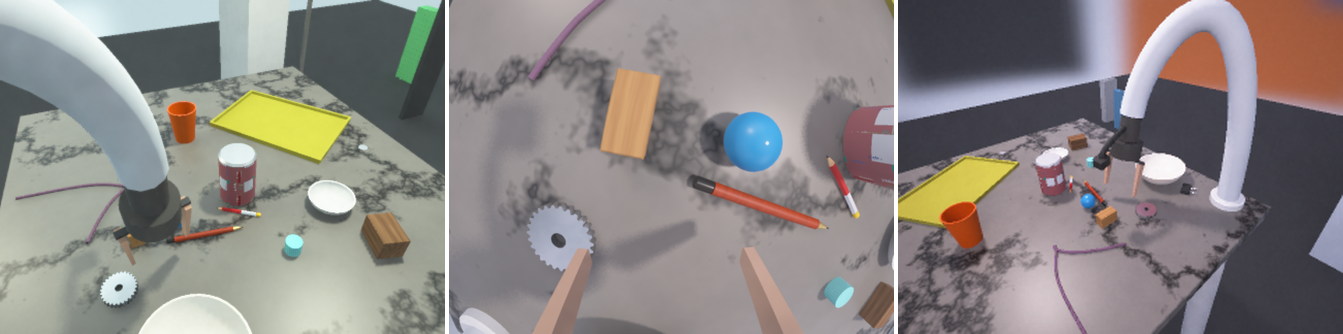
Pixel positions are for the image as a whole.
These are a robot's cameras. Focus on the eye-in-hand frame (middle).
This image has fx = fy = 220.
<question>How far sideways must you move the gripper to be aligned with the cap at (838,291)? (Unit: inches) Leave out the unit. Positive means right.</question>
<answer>+7.5</answer>
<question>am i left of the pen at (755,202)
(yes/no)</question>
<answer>Yes</answer>
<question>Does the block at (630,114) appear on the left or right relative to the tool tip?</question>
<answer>left</answer>
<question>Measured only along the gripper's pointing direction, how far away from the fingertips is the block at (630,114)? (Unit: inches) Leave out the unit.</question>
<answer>1.1</answer>
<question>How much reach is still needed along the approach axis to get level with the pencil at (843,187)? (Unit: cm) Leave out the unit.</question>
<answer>5.0</answer>
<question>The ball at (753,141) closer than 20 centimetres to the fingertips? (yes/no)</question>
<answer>Yes</answer>
